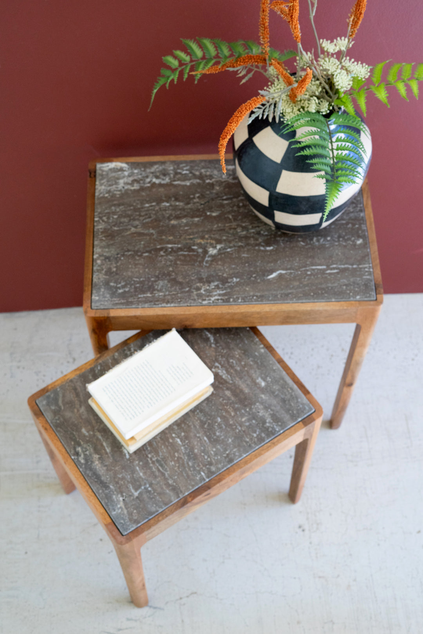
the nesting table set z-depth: 150 cm
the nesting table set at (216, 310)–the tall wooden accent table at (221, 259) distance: 10 cm
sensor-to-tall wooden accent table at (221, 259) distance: 155 cm
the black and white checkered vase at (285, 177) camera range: 141 cm
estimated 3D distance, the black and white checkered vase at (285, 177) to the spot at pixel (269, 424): 39 cm
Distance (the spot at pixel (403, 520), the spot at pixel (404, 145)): 72 cm
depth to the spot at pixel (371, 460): 185 cm
